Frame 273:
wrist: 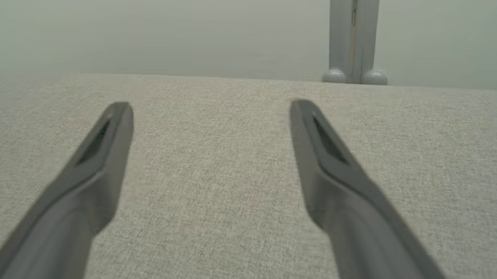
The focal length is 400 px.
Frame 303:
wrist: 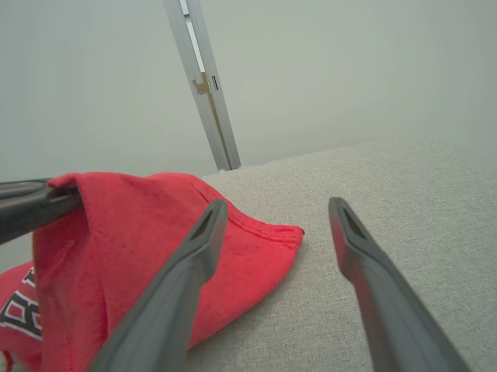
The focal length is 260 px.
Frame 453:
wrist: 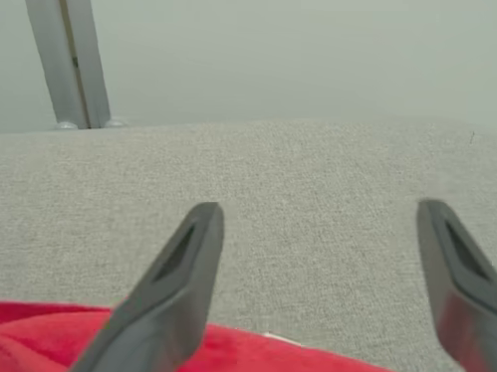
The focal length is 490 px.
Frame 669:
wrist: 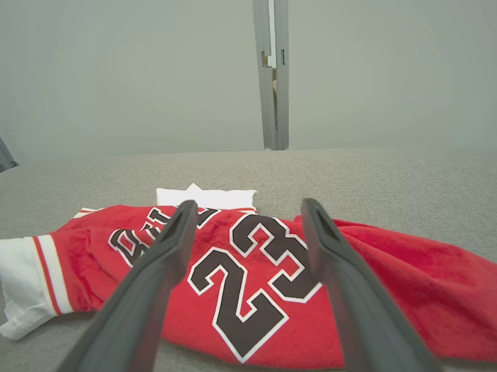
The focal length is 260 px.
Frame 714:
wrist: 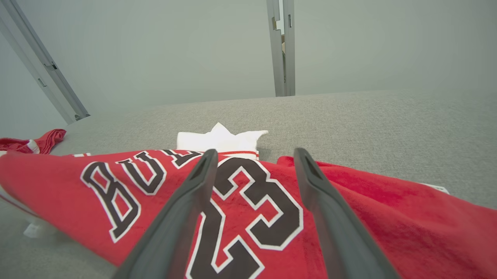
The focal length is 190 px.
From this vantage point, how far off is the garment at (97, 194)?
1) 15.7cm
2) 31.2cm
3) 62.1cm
1
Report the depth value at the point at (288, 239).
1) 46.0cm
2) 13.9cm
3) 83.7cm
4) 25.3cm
2
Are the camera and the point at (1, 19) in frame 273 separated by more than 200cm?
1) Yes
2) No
2
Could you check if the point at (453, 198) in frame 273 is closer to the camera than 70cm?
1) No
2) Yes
2
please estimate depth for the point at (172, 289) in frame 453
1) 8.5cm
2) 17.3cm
1
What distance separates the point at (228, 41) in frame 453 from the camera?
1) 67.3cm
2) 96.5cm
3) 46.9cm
1
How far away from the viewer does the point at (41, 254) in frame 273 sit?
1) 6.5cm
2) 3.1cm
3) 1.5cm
1
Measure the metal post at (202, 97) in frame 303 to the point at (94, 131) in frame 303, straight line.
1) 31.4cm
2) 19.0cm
1
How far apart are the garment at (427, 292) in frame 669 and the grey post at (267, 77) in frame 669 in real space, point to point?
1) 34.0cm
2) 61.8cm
2
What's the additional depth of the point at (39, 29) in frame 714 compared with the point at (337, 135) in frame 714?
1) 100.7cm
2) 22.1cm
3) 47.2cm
3
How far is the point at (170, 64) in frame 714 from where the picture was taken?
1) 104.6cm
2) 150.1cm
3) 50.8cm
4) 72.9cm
4
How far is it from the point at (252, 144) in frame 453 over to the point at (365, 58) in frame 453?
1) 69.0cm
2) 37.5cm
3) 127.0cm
2
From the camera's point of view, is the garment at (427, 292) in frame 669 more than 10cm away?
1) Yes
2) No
1
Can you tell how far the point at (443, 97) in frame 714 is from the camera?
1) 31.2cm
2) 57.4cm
1
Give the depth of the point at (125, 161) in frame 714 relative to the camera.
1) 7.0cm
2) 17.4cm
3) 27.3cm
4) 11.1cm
2
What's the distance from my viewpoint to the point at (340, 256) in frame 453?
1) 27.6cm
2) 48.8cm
1
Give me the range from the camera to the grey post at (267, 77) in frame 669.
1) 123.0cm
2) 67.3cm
2
